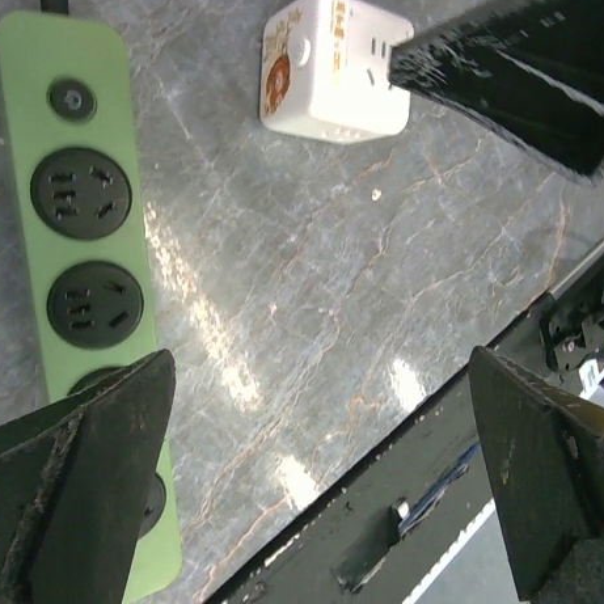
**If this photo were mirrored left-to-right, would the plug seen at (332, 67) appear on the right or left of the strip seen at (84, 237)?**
Left.

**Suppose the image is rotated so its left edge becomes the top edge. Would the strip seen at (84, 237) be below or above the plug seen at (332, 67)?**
Above.

